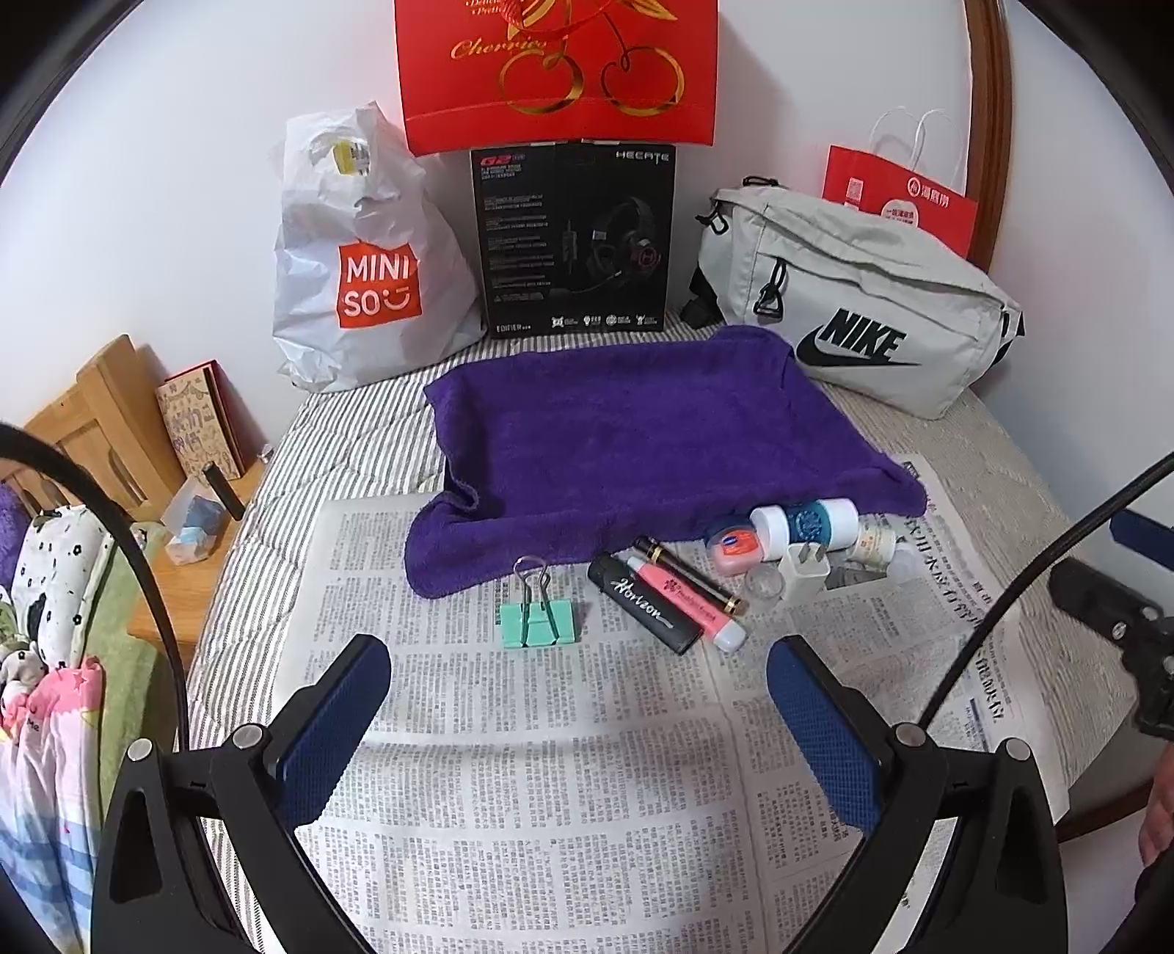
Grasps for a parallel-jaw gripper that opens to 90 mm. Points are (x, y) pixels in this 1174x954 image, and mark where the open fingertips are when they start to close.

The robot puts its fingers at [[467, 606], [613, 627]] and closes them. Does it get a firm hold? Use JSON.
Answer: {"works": true}

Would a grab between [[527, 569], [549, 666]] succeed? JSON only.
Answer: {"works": false, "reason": "slips"}

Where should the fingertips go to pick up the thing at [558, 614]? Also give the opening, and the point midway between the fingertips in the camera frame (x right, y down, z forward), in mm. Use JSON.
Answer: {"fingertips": [[485, 625], [590, 621]], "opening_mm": 62, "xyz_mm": [-25, 66, 255]}

